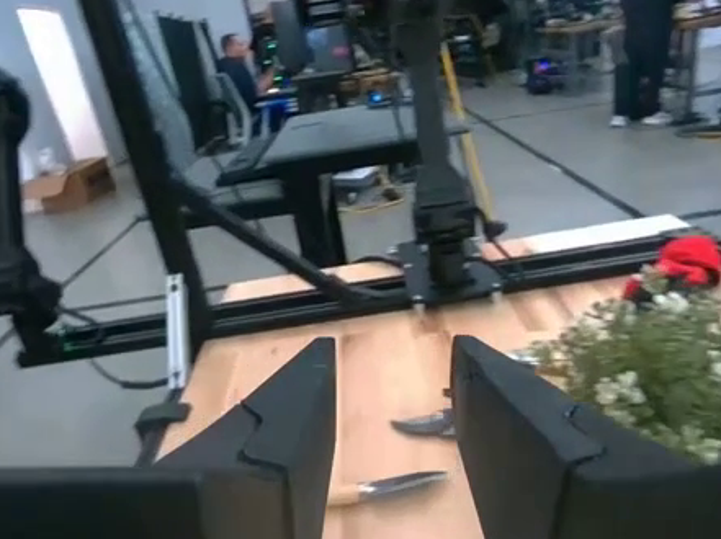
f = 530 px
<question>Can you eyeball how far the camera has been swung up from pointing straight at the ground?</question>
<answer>65°</answer>
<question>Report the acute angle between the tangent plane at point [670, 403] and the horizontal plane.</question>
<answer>64°</answer>
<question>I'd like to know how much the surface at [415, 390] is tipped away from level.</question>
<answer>0°</answer>
